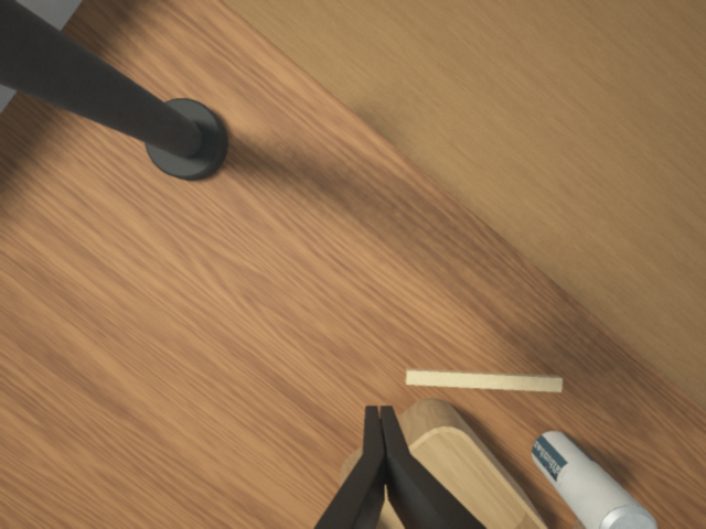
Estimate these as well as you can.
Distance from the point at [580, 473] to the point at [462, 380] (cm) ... 14.3
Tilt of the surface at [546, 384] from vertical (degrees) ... 89
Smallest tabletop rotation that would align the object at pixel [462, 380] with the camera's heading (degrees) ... 89
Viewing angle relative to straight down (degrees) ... 4
